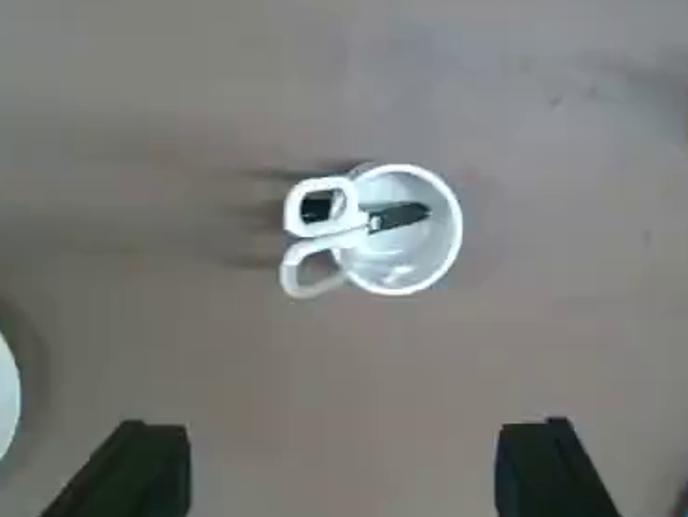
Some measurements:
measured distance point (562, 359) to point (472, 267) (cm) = 12.0
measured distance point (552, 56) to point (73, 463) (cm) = 52.5
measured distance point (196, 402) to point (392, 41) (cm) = 34.0
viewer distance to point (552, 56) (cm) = 57.6
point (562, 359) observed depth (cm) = 63.6
